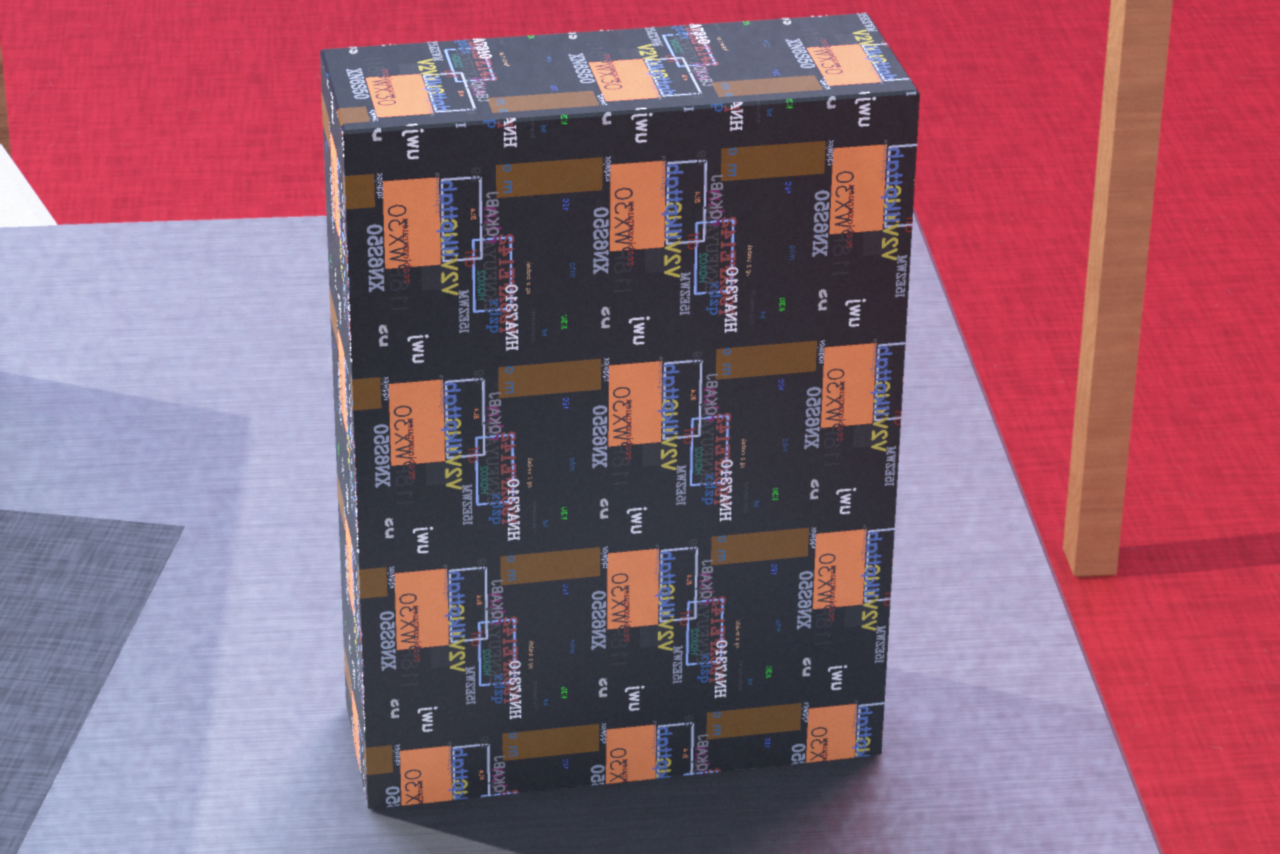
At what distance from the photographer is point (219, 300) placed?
1239 mm

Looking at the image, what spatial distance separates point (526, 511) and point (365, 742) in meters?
0.087

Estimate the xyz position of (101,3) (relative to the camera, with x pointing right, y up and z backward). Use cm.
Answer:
(-55.9, 43.9, -343.6)

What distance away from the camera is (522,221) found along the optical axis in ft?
2.882

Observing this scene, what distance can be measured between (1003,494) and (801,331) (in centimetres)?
23.1

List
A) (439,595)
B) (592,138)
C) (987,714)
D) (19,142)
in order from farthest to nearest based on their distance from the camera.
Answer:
(19,142)
(987,714)
(439,595)
(592,138)

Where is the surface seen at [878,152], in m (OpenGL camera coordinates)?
(0.064, 0.074, -0.889)

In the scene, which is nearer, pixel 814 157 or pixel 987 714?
pixel 814 157

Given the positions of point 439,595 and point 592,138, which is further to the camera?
point 439,595

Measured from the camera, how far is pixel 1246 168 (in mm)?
3120

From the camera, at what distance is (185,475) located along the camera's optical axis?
44.40 inches

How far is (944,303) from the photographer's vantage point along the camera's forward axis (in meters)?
1.243

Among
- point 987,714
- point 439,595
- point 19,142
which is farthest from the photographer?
point 19,142

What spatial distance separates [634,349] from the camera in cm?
90.4

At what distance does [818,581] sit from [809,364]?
7.2cm

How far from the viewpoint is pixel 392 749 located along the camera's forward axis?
0.954 m

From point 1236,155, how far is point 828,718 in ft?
7.388

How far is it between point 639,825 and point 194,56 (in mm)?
2452

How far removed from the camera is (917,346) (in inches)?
47.78

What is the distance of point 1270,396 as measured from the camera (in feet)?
8.986

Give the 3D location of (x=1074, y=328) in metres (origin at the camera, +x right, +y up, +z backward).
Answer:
(0.372, 0.084, -2.839)

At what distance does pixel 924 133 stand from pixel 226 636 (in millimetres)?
2203
